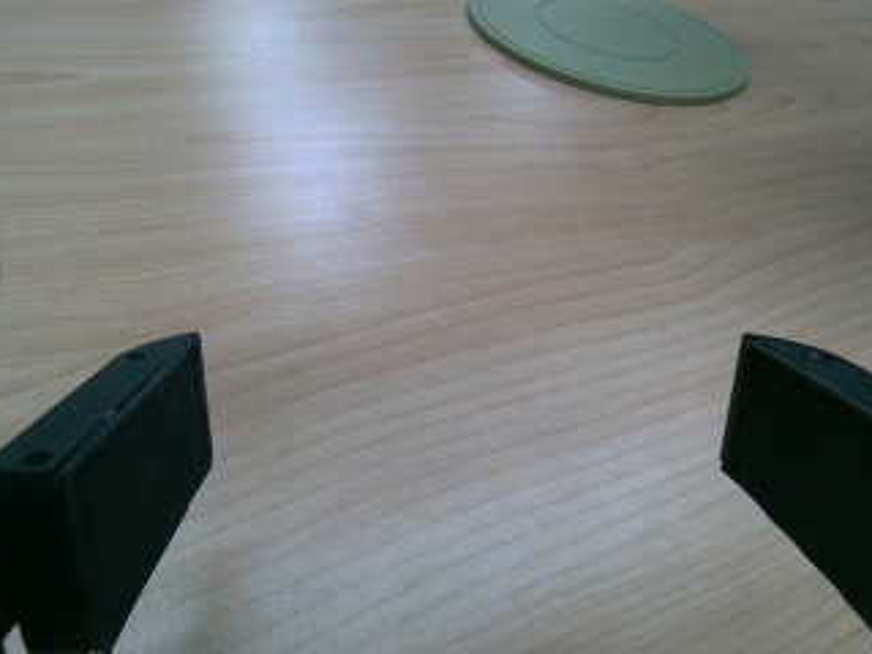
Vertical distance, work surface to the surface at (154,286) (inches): 0.0
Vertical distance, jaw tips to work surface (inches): 1.4
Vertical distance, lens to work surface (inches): 4.8
